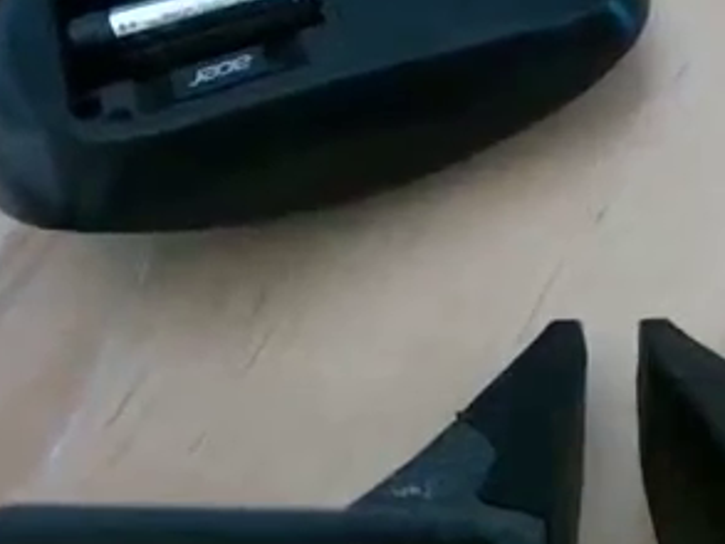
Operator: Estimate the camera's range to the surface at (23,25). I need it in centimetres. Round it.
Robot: about 14cm
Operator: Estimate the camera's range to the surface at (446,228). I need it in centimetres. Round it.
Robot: about 14cm
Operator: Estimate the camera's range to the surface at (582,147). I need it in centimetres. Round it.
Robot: about 14cm
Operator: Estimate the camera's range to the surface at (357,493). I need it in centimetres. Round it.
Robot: about 12cm
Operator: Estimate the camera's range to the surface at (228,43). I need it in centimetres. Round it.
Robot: about 13cm
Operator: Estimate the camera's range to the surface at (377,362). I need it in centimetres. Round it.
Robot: about 13cm
